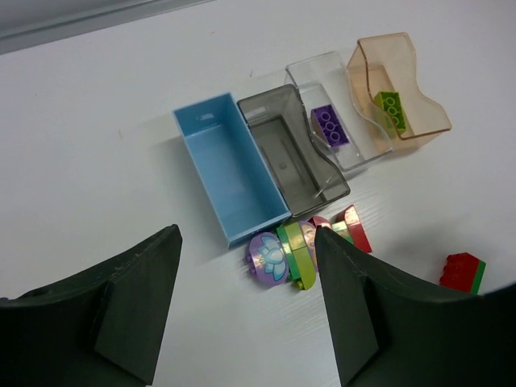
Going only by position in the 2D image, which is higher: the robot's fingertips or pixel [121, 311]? The robot's fingertips.
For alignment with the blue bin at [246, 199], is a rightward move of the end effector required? No.
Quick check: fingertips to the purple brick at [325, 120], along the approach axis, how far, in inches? 10.9
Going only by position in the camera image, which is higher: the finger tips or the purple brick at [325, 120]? The purple brick at [325, 120].
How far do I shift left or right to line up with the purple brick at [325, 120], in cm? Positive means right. 9.8
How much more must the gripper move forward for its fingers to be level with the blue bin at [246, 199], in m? 0.178
